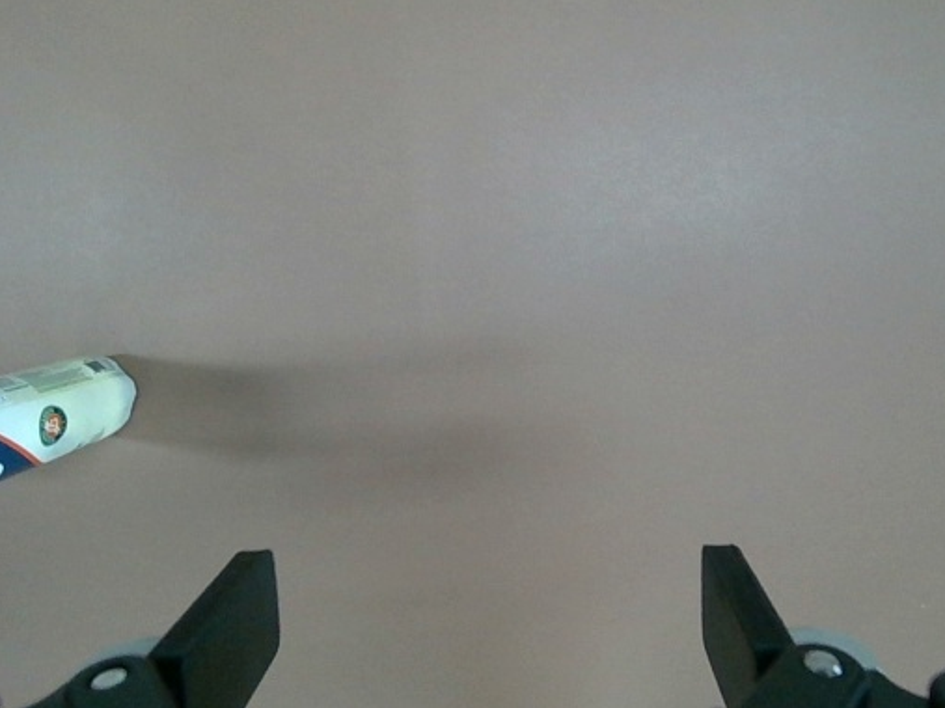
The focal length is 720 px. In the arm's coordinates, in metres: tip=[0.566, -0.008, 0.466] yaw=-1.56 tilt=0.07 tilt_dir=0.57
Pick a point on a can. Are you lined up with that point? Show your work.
Can: pixel (13, 423)
Spot straight below the gripper: (541, 338)
Gap right in the image ≈ -0.334 m
Gap up in the image ≈ -0.034 m
Image right, in the arm's axes = (cos(yaw), sin(yaw)) = (cos(-1.56), sin(-1.56)) = (0.011, -1.000)
Image up, in the arm's axes = (-sin(yaw), cos(yaw)) = (1.000, 0.011)
Move = gap right × image right + gap up × image up = -0.334 × (0.011, -1.000) + (-0.034) × (1.000, 0.011) = (-0.038, 0.334) m
Target = tip + move = (0.566, -0.008) + (-0.038, 0.334) = (0.528, 0.326) m
Length of the move = √((-0.038)² + 0.334²) = 0.336 m
Lined up (within 0.02 m)? 0.336 ≥ 0.02, so no
